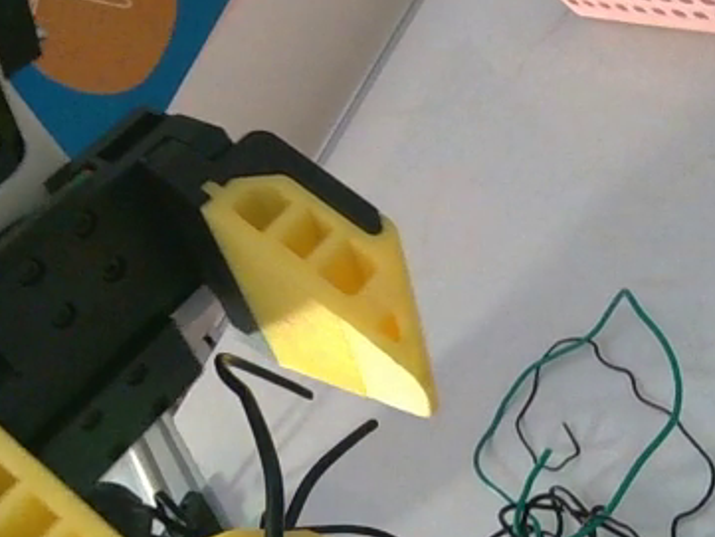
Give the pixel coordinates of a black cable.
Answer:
(272, 484)

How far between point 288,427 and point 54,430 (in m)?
0.43

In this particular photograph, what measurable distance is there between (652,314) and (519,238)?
11.4 centimetres

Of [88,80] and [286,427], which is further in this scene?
[88,80]

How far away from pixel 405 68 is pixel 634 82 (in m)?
0.26

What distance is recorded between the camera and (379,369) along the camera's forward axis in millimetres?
160

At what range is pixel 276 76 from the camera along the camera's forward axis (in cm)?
79.6

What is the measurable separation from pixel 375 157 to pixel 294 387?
213 mm

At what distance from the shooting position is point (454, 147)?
1.968 feet

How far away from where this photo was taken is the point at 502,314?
1.607ft

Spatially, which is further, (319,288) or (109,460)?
(109,460)

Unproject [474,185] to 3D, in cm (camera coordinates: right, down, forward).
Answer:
(8.1, -5.8, 56.3)

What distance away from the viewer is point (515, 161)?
54.2cm

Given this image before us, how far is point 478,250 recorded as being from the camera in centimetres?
53.1

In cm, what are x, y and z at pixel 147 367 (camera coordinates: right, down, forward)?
(-5.4, 2.5, 19.4)

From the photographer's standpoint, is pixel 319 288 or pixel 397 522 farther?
pixel 397 522

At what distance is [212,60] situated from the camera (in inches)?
29.92

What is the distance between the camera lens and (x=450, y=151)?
0.60m
